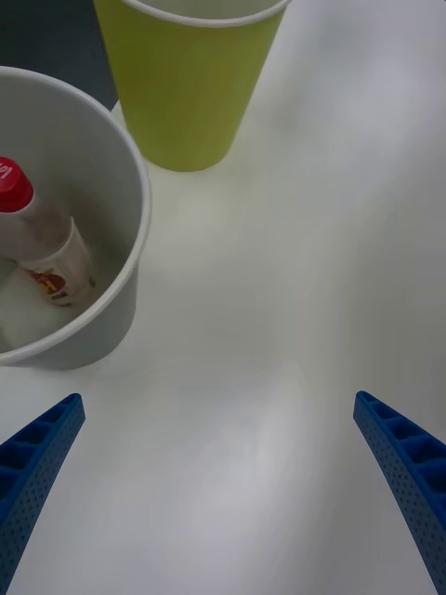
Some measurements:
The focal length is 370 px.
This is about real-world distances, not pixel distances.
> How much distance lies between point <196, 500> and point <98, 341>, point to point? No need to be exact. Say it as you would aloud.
Two hundred seven millimetres
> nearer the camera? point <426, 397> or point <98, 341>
Point <98, 341>
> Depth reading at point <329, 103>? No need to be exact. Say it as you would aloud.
Five hundred ninety-nine millimetres
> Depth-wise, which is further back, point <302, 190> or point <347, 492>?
Point <302, 190>
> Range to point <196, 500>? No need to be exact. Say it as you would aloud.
Three hundred ninety-two millimetres
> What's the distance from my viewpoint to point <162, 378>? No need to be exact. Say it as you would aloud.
Four hundred twenty-five millimetres
